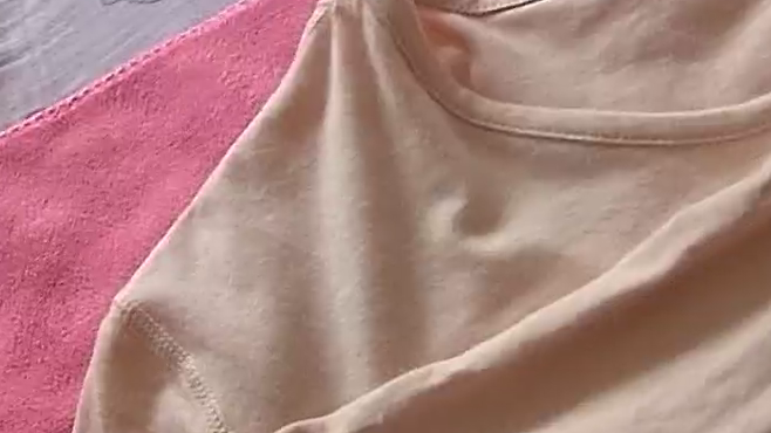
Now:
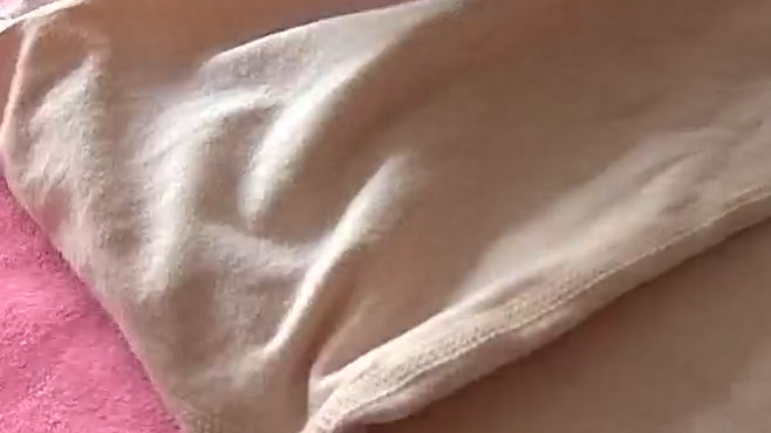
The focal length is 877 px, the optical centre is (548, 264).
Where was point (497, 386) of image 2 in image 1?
out of view
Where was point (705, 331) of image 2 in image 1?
out of view
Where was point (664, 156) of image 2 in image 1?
out of view
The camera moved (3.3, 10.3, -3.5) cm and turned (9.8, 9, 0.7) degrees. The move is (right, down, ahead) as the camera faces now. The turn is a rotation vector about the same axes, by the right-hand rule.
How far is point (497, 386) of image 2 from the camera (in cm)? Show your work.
In image 1: out of view, so can't triangulate
Depth by eye ≈ 15.7 cm
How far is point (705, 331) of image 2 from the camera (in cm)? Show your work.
In image 1: out of view, so can't triangulate
Depth by eye ≈ 16.8 cm
